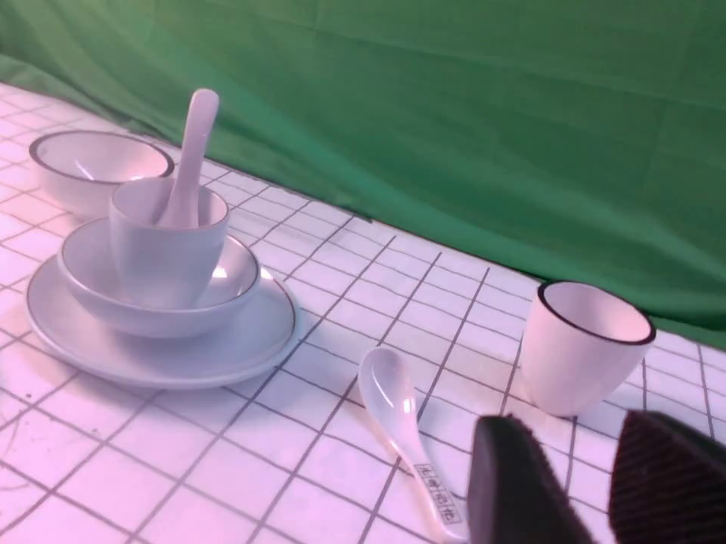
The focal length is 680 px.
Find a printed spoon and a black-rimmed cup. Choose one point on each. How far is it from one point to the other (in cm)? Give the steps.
Printed spoon: pixel (399, 416), depth ~ 43.2 cm
Black-rimmed cup: pixel (584, 347), depth ~ 43.4 cm
Gap in the image plane ~ 12.4 cm
Depth gap = 43.4 - 43.2 = 0.2 cm
Straight-line distance = sqrt(gap in the image plane**2 + depth gap**2) = sqrt(12.4**2 + 0.2**2) = 12.4 cm
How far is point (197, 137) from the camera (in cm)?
44.0
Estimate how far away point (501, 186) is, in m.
0.658
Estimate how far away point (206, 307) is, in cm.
41.1
